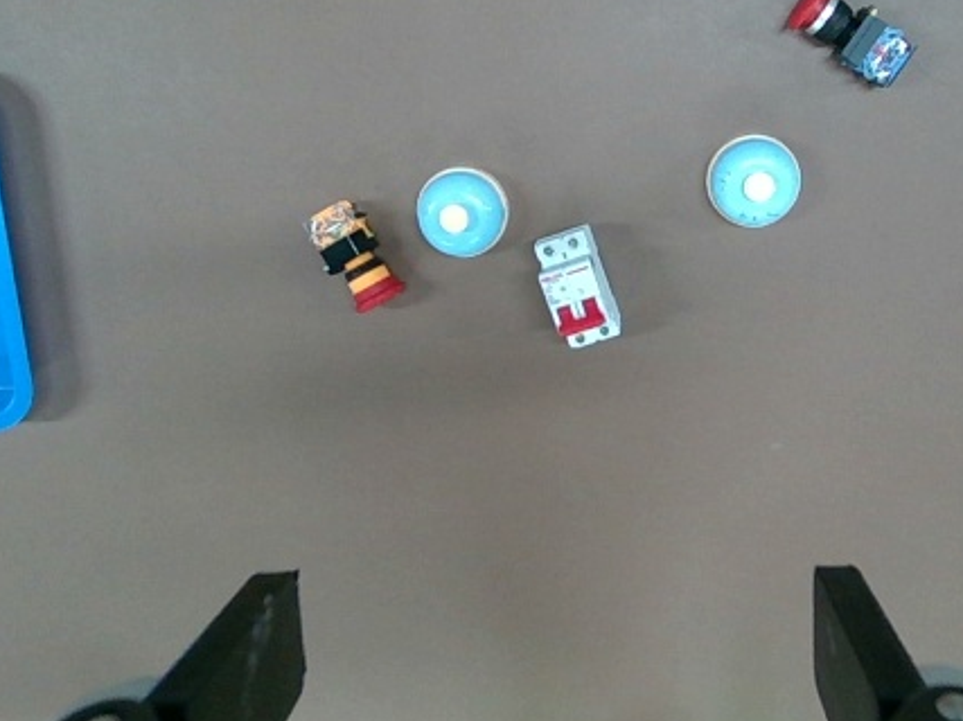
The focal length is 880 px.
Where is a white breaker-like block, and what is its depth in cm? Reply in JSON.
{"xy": [580, 303], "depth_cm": 56.9}
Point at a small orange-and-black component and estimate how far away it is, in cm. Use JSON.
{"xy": [341, 230], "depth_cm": 60.5}
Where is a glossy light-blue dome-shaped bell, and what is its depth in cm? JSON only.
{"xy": [461, 201], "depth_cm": 58.7}
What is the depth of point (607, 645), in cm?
69.3
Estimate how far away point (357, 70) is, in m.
0.610
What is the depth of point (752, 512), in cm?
66.4
